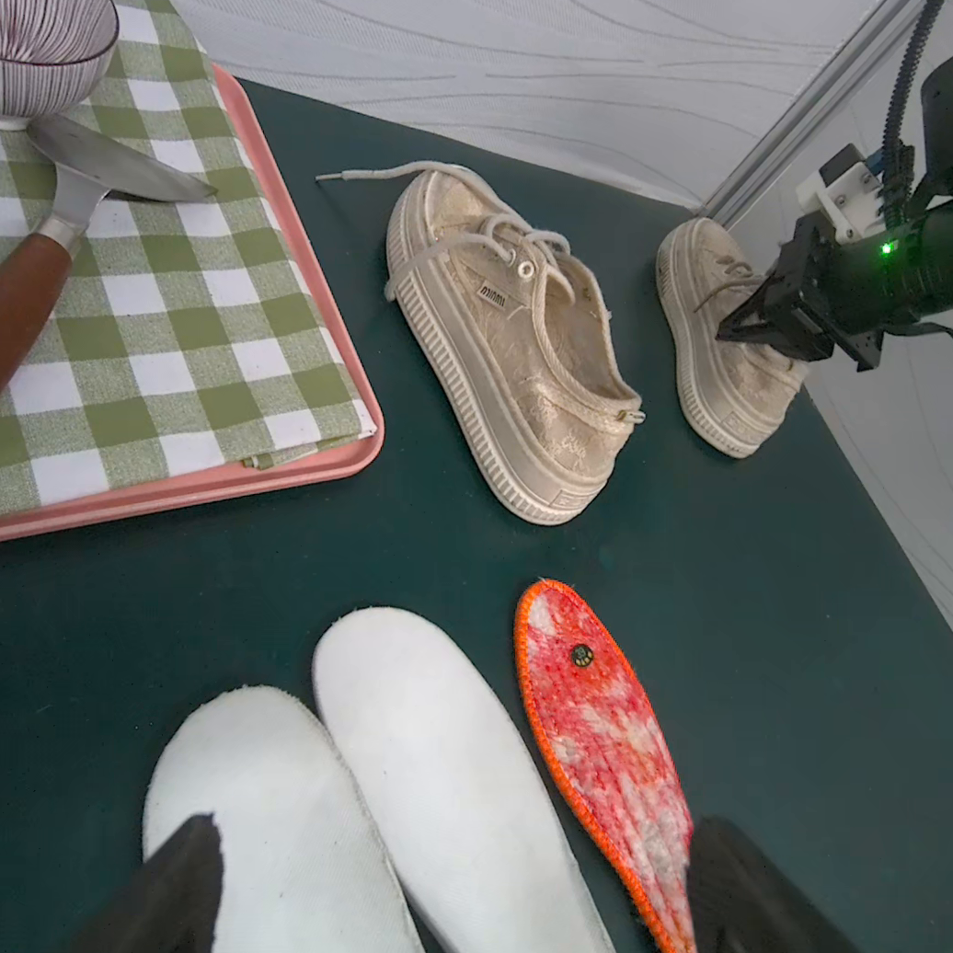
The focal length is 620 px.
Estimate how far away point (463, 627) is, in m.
0.315
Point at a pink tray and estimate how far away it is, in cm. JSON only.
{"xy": [231, 481], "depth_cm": 28.4}
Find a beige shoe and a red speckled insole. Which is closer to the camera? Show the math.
Beige shoe: pixel (488, 281), depth ≈ 35.2 cm
Red speckled insole: pixel (592, 718), depth ≈ 31.3 cm
Compare the depths: 31.3 < 35.2
Closer: red speckled insole
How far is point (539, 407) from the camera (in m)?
0.333
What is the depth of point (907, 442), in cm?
62.2
